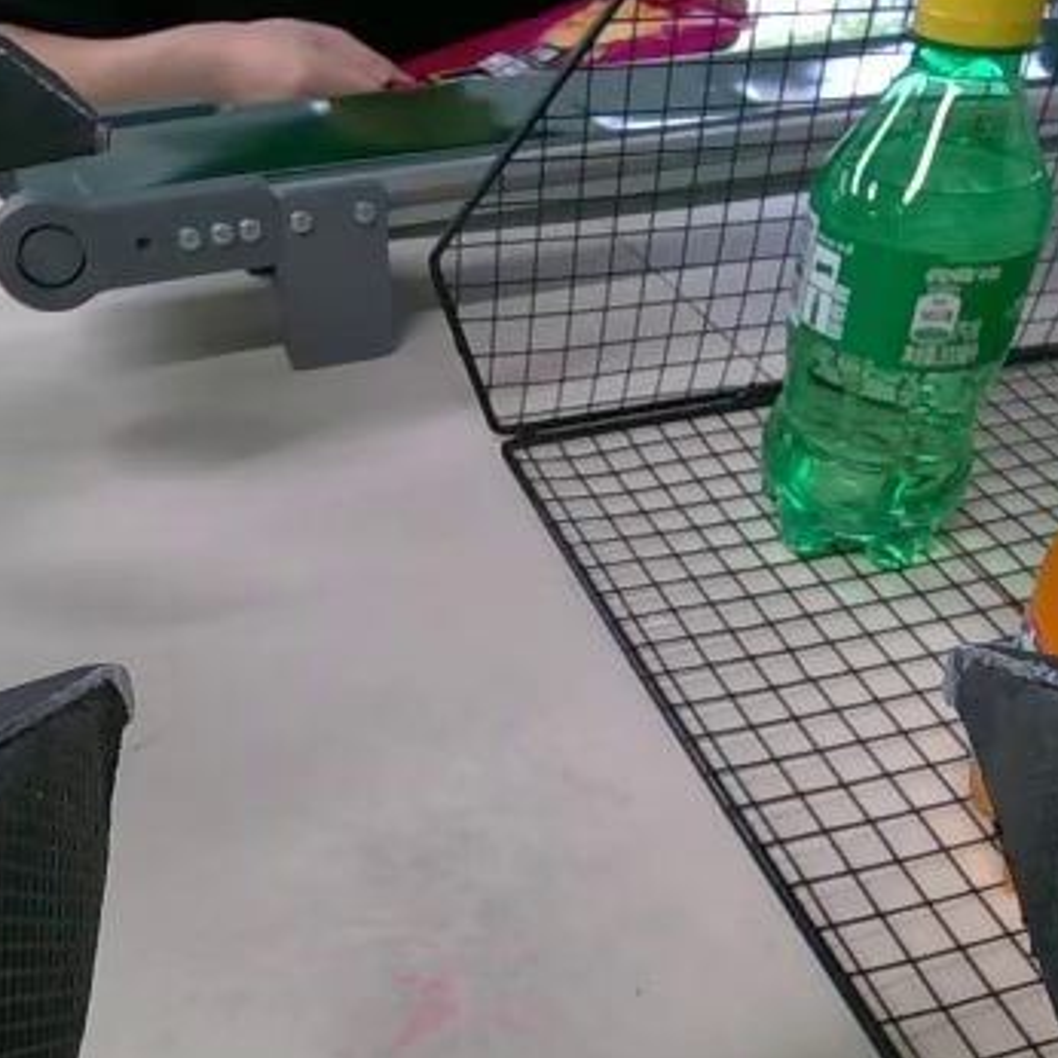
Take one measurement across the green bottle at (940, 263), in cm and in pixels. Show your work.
Actual size ≈ 5.6 cm
Edge pixels: (812, 239), (1028, 280)
Size in the image = √((1028 − 812)² + (280 − 239)²) = 220 px
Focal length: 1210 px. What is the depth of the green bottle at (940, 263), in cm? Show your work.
Depth = focal length × actual size ÷ size in the image = 1210 × 5.6 ÷ 220 = 30.8 cm
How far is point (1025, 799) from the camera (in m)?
0.092
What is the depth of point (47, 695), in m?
0.087
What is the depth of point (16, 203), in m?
0.415
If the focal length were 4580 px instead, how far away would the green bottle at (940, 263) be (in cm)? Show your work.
Depth = focal length × actual size ÷ size in the image = 4580 × 5.6 ÷ 220 = 116.6 cm
